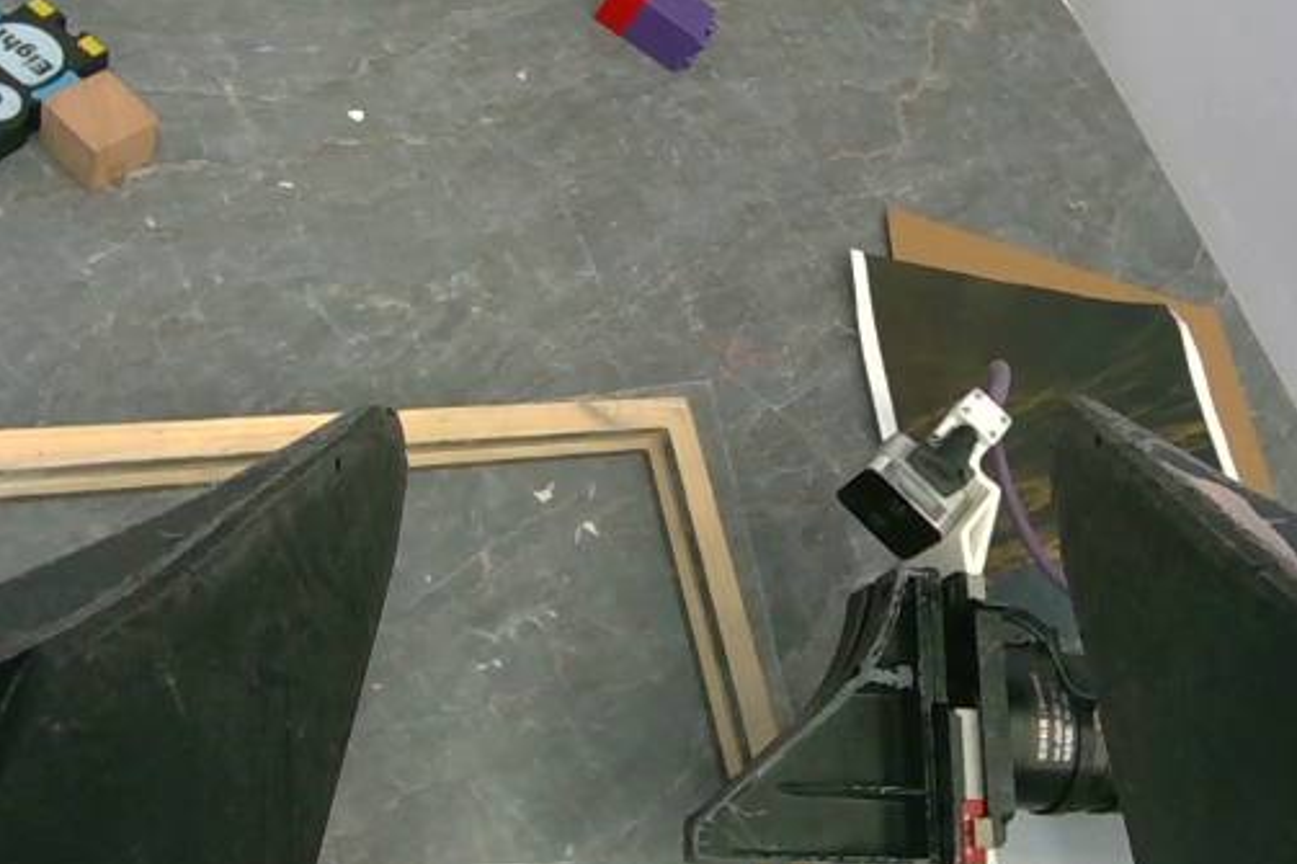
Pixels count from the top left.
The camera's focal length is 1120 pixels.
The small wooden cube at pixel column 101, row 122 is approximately 3.9 centimetres in width.
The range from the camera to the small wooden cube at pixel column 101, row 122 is 43.4 centimetres.
